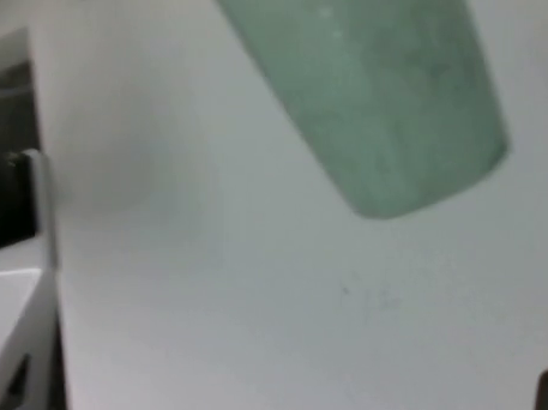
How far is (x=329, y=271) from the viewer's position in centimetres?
45.5

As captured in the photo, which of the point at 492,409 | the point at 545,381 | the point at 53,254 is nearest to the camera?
the point at 545,381

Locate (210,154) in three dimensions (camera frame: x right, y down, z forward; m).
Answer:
(-0.047, -0.038, 0.537)

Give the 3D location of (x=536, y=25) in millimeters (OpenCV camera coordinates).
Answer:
(191, -131, 529)

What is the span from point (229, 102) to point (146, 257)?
142 mm

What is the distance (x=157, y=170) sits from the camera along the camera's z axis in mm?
541

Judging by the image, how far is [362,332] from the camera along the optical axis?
0.426 m

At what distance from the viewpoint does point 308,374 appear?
1.375ft

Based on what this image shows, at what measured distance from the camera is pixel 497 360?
39.7cm

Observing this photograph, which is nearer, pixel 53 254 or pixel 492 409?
pixel 492 409

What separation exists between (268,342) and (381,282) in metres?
0.079

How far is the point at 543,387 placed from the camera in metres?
0.108

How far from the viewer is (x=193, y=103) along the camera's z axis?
571 mm

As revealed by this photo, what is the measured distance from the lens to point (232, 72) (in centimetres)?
58.0

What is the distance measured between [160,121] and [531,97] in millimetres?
275

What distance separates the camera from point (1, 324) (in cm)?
50.3

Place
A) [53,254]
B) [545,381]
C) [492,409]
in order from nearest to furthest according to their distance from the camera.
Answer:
[545,381], [492,409], [53,254]

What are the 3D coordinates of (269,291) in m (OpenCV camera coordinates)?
(-0.003, 0.055, 0.457)

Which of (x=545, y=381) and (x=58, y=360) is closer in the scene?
(x=545, y=381)

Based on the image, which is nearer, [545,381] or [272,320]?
[545,381]

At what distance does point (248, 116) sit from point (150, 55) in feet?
0.406

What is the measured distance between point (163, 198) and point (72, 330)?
111mm

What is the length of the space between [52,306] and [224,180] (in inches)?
5.97
